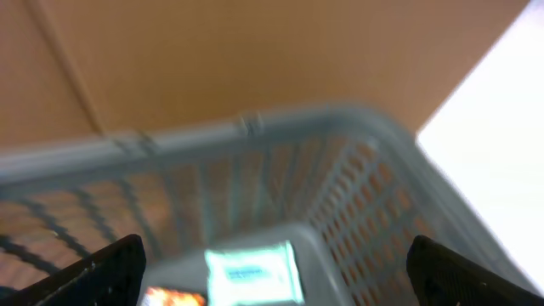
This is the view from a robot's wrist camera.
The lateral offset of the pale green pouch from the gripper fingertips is 1.1 in left.
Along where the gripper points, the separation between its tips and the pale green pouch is 7.9 in.
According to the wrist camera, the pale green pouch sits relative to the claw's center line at 9.8 in down.
